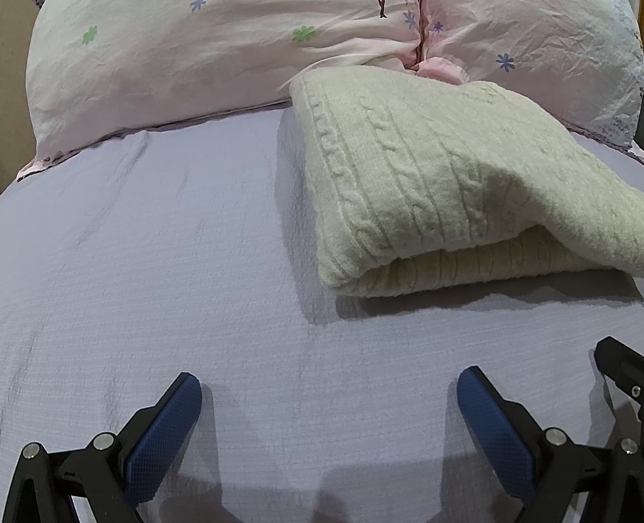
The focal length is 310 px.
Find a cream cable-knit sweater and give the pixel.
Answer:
[461,187]

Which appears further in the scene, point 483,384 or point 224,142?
point 224,142

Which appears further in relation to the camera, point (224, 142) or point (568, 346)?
point (224, 142)

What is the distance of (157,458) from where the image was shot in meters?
0.068

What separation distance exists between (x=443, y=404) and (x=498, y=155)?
10.3 cm

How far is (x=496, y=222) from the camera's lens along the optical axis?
0.362 ft

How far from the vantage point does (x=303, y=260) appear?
155 millimetres

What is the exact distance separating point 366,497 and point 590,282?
174mm

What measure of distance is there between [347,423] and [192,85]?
31.7 cm

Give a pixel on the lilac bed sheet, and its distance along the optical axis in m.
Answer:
(131, 272), 0.156 m

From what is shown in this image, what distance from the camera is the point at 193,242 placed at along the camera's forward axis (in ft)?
0.552

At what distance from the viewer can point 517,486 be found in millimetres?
52

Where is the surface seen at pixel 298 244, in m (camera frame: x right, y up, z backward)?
(-0.012, 0.009, -0.163)

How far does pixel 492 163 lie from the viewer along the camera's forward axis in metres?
0.100

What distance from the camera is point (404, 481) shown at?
0.085 metres

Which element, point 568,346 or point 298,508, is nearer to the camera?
point 298,508

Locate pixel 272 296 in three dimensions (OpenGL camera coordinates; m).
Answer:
(-0.023, -0.016, -0.141)

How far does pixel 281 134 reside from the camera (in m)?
0.240
